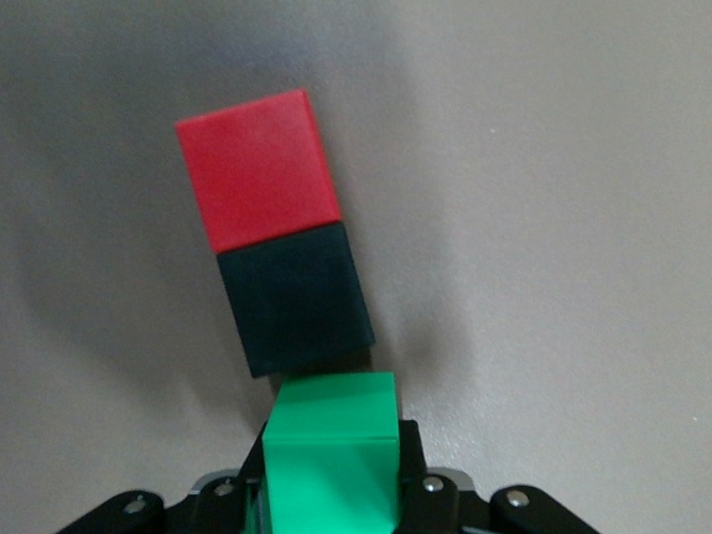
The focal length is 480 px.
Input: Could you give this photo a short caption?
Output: Robot gripper with three colored cubes
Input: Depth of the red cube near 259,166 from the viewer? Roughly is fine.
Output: roughly 123 millimetres
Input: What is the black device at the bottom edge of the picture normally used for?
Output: It is a gripper, normally used for grasping and moving objects.
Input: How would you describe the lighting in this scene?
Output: The lighting is uneven, with soft shadows on the gray surface and a brighter area to the right.
